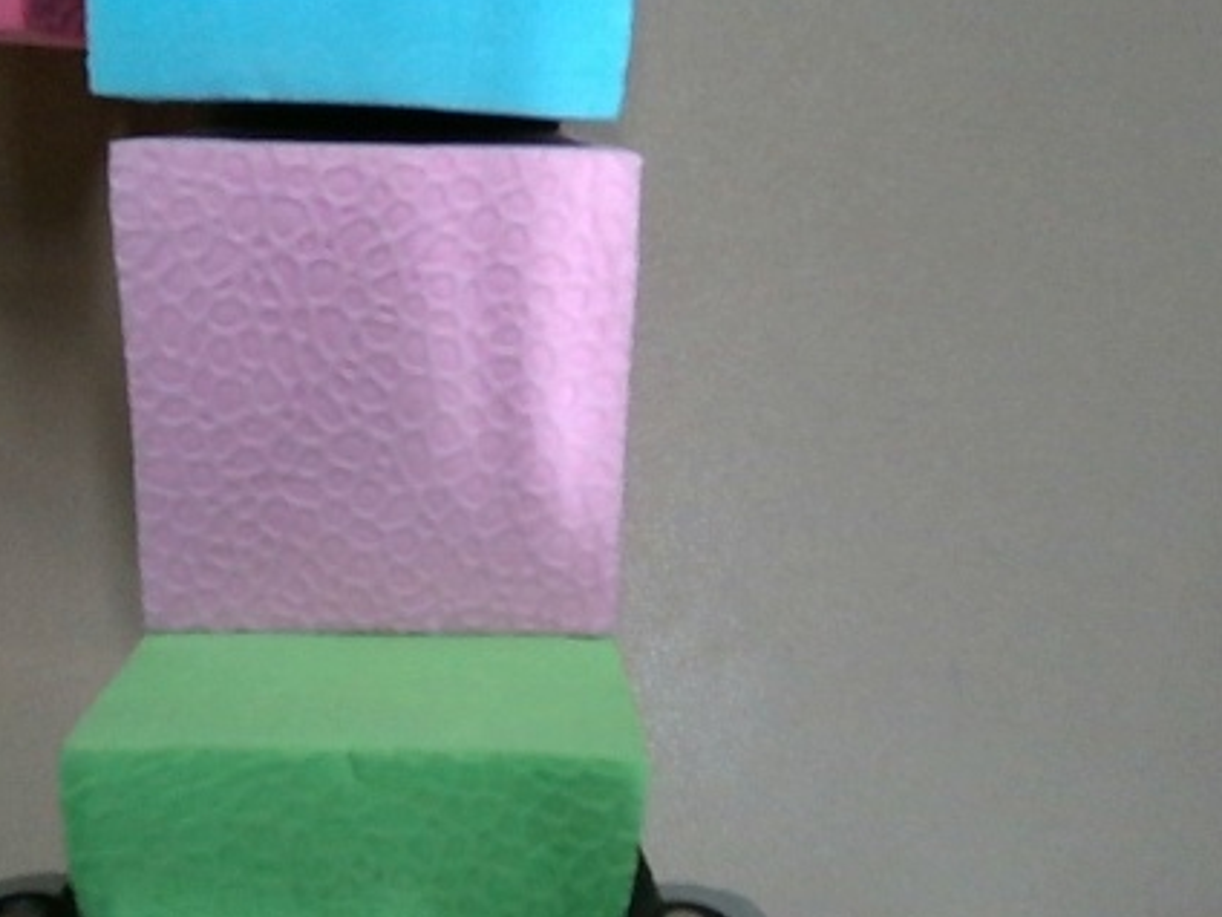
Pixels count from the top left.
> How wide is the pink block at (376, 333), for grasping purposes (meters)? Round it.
0.06 m
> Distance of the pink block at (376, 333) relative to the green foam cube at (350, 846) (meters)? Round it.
0.06 m
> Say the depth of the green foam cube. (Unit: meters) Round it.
0.11 m
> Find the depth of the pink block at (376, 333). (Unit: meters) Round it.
0.13 m
